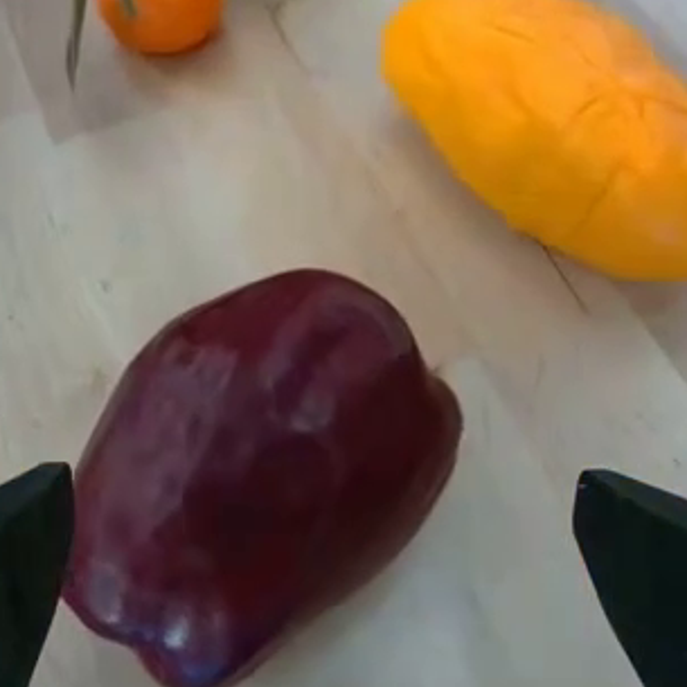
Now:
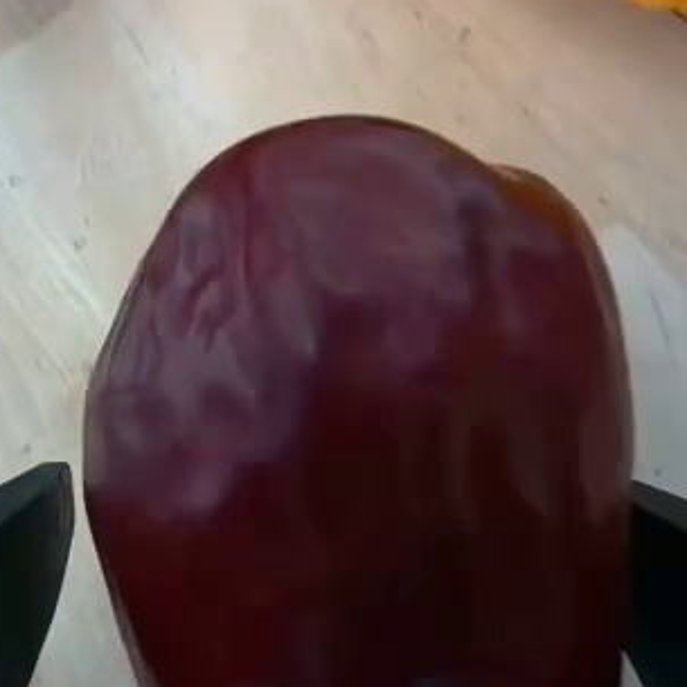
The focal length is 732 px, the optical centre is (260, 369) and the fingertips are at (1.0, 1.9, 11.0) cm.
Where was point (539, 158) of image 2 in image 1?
[432, 305]
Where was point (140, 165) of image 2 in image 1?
[161, 241]
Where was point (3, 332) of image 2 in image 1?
[35, 336]
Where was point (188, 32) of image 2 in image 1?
[214, 157]
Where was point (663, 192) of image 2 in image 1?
[504, 344]
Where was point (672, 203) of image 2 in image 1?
[508, 352]
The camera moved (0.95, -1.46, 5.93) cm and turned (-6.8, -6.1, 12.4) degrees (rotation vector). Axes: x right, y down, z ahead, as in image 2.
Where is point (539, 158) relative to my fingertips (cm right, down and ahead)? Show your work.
In image 1: (432, 305)
Lens distortion: small
With the camera's turn undone = (432, 305) rotated by (6.8, 6.1, -12.4) degrees = (492, 167)
Parallax in x = 492 - 539 = -47 px
Pixels from centre = 492 - 260 = 232 px
Depth = (focal length * move right - pixels from centre * move ahead) / parallax = (732 * 0.95 - 232 * 5.93) / (-47) = (695.4 - 1375.76) / (-47) = -680.36 / (-47) = 14.5 cm
Right of the camera = (x - centre x) * depth / focal length = (539 - 260) * 14.5 / 732 = 5.5 cm
Down from the camera = (y - centre y) * depth / focal length = (158 - 369) * 14.5 / 732 = -4.2 cm
From the fingertips = (right, down, depth) - fingertips = (5.5, -4.2, 14.5) - (1.0, 1.9, 11.0) = (4.5, -6.1, 3.5) cm
Would the fingertips close on that exact spot? no
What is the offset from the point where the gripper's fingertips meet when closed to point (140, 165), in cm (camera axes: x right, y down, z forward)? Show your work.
In image 1: (161, 241)
Lens distortion: small
With the camera's turn undone = (161, 241) rotated by (6.8, 6.1, -12.4) degrees = (202, 168)
Parallax in x = 202 - 140 = 62 px
Pixels from centre = 202 - 260 = -58 px
Depth = (focal length * move right - pixels from centre * move ahead) / parallax = (732 * 0.95 - (-58) * 5.93) / 62 = (695.4 - (-343.94)) / 62 = 1039.34 / 62 = 16.8 cm
Right of the camera = (x - centre x) * depth / focal length = (140 - 260) * 16.8 / 732 = -2.8 cm
Down from the camera = (y - centre y) * depth / focal length = (165 - 369) * 16.8 / 732 = -4.7 cm
From the fingertips = (right, down, depth) - fingertips = (-2.8, -4.7, 16.8) - (1.0, 1.9, 11.0) = (-3.8, -6.6, 5.8) cm
Would the fingertips close on that exact spot? no
